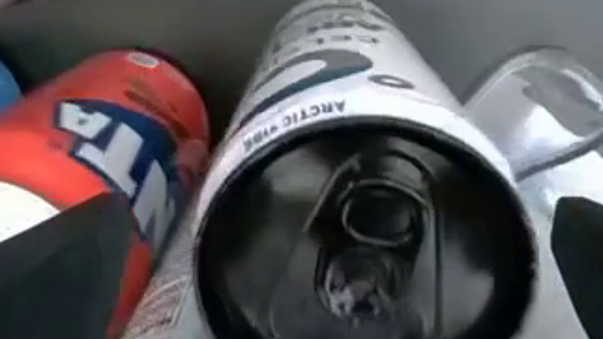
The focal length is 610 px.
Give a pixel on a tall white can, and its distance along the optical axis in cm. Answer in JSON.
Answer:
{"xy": [339, 235], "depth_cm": 10.2}

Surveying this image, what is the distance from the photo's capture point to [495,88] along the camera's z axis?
0.245 m

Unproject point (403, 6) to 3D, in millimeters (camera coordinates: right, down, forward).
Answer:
(40, -64, 235)

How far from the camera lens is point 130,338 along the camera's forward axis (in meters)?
0.138

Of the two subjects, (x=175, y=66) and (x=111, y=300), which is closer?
(x=111, y=300)

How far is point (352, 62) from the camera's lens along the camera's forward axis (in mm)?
121

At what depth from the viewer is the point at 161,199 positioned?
6.88 inches

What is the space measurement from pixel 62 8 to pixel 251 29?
7.8cm

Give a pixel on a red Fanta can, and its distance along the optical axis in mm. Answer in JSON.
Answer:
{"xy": [90, 150], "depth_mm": 156}

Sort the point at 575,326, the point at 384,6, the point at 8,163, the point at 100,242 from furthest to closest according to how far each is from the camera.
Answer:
the point at 575,326 > the point at 384,6 > the point at 8,163 > the point at 100,242

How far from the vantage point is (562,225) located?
10.7cm

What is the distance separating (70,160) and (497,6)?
0.170 m

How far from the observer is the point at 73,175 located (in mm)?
146

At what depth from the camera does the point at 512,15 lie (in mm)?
235

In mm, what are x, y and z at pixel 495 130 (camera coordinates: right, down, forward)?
(80, -17, 251)

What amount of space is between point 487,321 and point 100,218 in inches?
2.51

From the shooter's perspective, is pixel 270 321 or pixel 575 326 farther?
pixel 575 326

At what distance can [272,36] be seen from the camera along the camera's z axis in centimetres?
21.8
